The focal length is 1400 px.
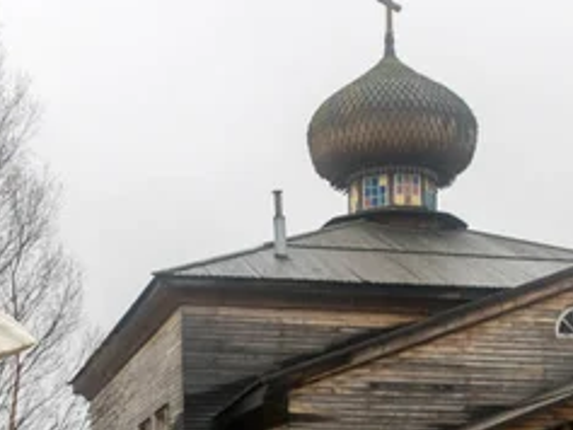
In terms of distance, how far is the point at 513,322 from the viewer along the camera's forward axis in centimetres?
1884

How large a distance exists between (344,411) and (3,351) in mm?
12003

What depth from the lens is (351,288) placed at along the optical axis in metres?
20.6

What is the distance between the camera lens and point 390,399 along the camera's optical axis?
18173mm

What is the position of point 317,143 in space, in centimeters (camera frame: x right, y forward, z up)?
(60, 2703, 136)

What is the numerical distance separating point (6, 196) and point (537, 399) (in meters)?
8.00

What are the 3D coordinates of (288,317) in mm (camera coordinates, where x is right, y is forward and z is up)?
(36, 20554, -1516)

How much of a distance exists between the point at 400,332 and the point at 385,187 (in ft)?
27.3

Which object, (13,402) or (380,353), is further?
(13,402)

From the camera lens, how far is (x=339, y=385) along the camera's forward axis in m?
17.9

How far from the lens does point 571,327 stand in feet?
62.6

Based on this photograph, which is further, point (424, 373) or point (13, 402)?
point (13, 402)

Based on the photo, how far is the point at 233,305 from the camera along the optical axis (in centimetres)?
2033

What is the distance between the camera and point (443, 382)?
18.4 metres

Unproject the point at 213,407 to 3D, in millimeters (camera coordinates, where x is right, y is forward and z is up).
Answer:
(-1052, 20129, -2786)

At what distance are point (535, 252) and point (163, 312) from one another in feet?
24.2

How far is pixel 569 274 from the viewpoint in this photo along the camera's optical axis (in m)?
18.9

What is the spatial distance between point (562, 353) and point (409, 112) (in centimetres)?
797

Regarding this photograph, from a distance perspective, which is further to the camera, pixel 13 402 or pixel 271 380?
pixel 13 402

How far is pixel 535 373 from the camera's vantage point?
18.8m

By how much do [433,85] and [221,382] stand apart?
28.9 ft
